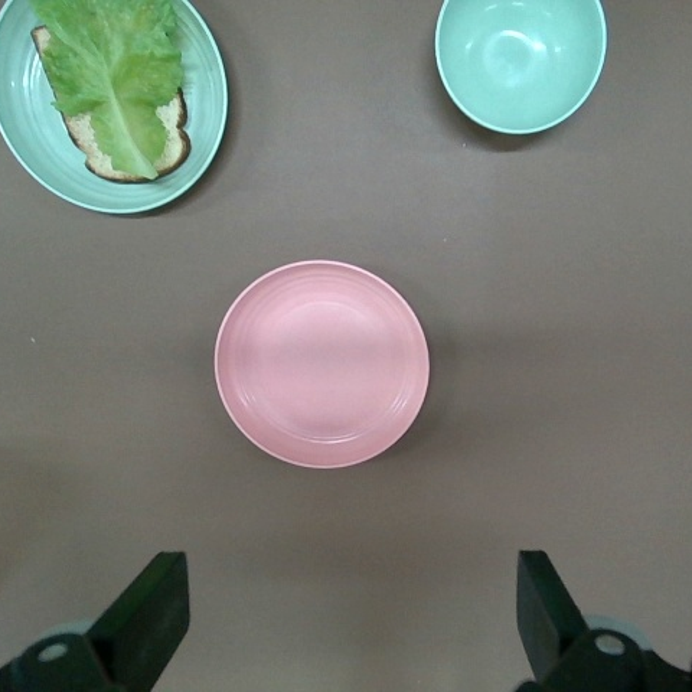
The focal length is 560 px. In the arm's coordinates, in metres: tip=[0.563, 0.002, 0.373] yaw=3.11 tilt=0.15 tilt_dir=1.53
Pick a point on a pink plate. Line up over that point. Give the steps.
Pink plate: at (323, 364)
Spot straight below the gripper: (379, 323)
Error right in the picture: about -0.054 m
Error up in the picture: about -0.039 m
Picture right, in the arm's axes = (cos(yaw), sin(yaw)) = (cos(3.11), sin(3.11)) = (-1.000, 0.032)
Picture up, in the arm's axes = (-sin(yaw), cos(yaw)) = (-0.032, -1.000)
Move = error right * picture right + error up * picture up = -0.054 * (-1.000, 0.032) + (-0.039) * (-0.032, -1.000) = (0.055, 0.037) m
Target = tip + move = (0.563, 0.002) + (0.055, 0.037) = (0.618, 0.039) m
Length of the move = sqrt(0.055^2 + 0.037^2) = 0.066 m
Lined up before the move (within 0.02 m)? 0.066 >= 0.02, so no
